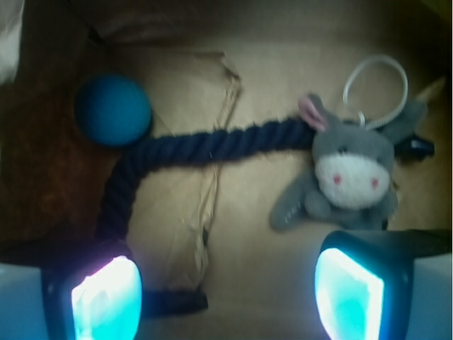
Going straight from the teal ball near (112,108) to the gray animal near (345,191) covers 119 millimeters.
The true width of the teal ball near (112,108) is 39 millimeters.
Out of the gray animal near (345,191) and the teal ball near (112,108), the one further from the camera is the teal ball.
